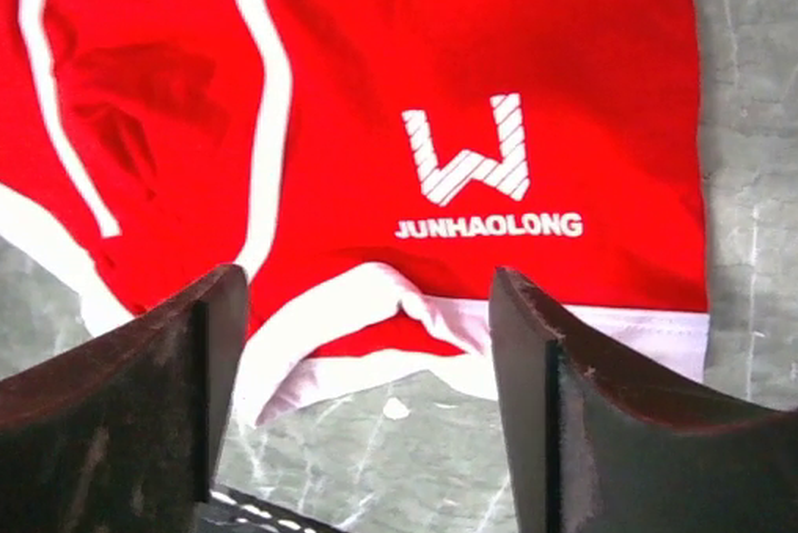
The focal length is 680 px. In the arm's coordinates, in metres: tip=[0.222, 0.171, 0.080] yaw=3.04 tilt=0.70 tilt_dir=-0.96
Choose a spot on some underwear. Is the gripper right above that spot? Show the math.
Underwear: at (288, 47)
Where the gripper would land: (484, 188)
Error right in the image: about -0.066 m
Error up in the image: about 0.037 m
Image right, in the arm's axes = (cos(yaw), sin(yaw)) = (cos(3.04), sin(3.04)) = (-0.995, 0.101)
Image up, in the arm's axes = (-sin(yaw), cos(yaw)) = (-0.101, -0.995)
Move = error right * image right + error up * image up = -0.066 * (-0.995, 0.101) + 0.037 * (-0.101, -0.995) = (0.062, -0.043) m
Goal = tip + move = (0.222, 0.171) + (0.062, -0.043) = (0.284, 0.128) m
Distance to move = sqrt(0.062^2 + (-0.043)^2) = 0.075 m
Lined up (within 0.02 m)? 0.075 >= 0.02, so no
